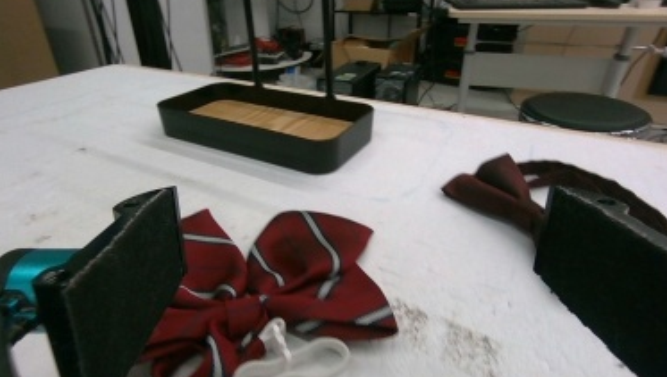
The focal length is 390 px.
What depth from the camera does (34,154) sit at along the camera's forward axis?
34.3cm

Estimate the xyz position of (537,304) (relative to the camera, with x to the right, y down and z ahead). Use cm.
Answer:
(9.9, 5.7, 19.3)

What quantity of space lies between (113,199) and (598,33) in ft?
7.48

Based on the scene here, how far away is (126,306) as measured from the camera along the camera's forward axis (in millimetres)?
69

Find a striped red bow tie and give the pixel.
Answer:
[274, 283]

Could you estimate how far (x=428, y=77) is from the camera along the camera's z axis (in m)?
2.81

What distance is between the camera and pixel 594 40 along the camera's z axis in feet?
6.26

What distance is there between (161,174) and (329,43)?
0.615ft

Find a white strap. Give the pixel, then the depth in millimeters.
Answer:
(283, 367), 150 millimeters

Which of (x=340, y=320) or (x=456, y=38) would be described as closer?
(x=340, y=320)

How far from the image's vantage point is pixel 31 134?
1.255 ft

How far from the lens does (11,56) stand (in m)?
1.57

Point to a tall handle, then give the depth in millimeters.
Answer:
[328, 47], 357 millimeters

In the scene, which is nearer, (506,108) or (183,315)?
(183,315)

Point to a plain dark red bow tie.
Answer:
(512, 192)

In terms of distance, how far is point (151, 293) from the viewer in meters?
0.08

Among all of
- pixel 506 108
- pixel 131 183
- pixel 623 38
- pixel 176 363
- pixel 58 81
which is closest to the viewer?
pixel 176 363

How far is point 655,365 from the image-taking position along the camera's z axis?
2.71 inches

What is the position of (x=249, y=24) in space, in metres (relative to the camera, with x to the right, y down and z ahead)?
(-0.084, -0.165, 0.384)

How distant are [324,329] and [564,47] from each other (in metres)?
2.30

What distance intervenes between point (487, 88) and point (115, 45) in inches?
91.41
